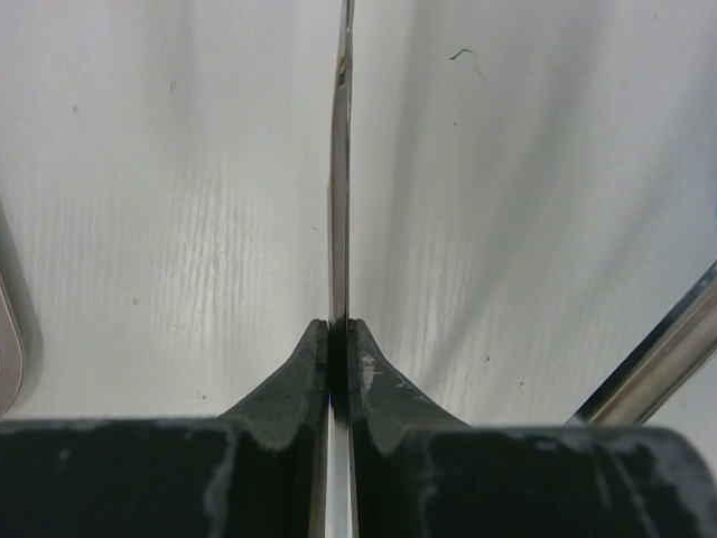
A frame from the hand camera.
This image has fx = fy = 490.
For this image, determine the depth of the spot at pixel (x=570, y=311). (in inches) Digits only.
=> 9.0
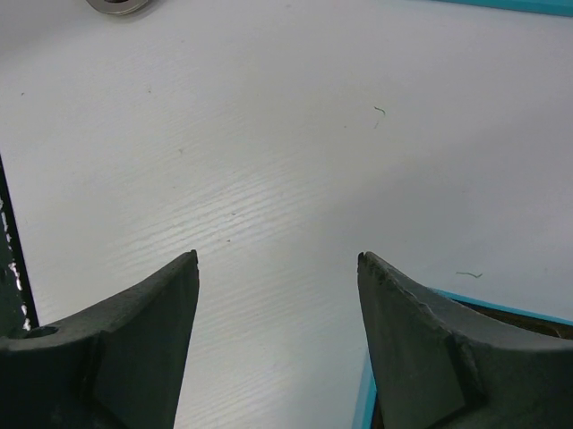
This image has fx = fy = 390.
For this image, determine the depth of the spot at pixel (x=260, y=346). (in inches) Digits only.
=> 10.6
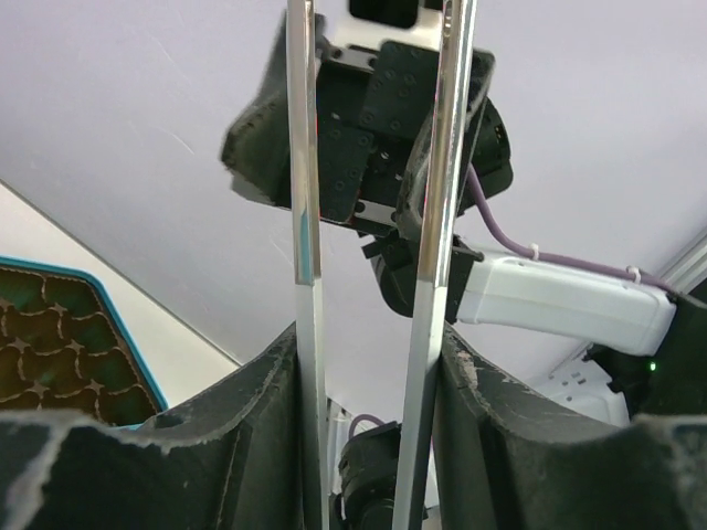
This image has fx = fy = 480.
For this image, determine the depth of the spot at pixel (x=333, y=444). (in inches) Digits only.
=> 25.8
